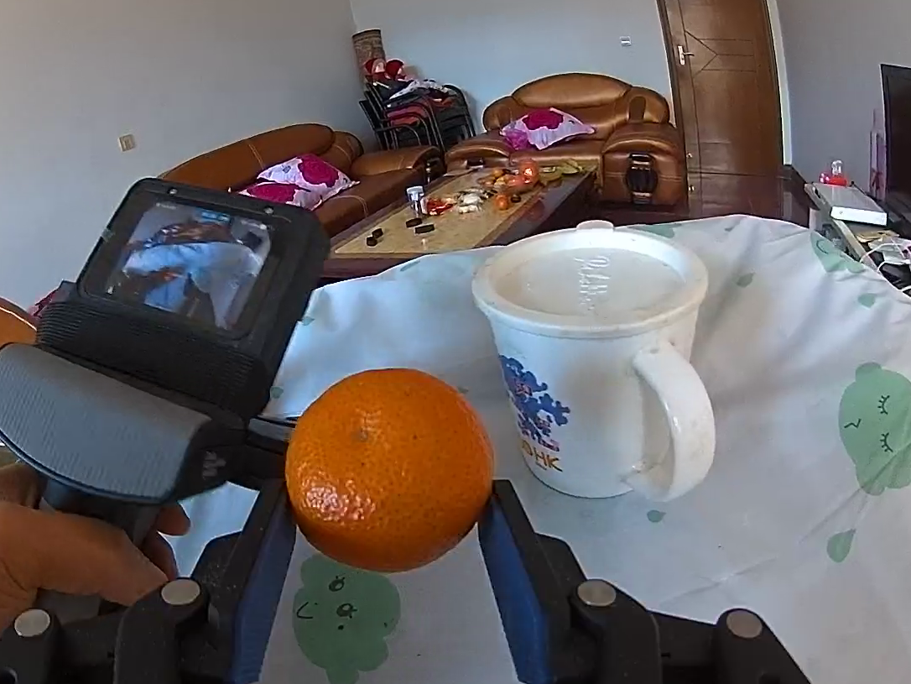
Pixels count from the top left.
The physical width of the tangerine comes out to 4.5 centimeters.
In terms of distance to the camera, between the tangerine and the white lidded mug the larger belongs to the white lidded mug.
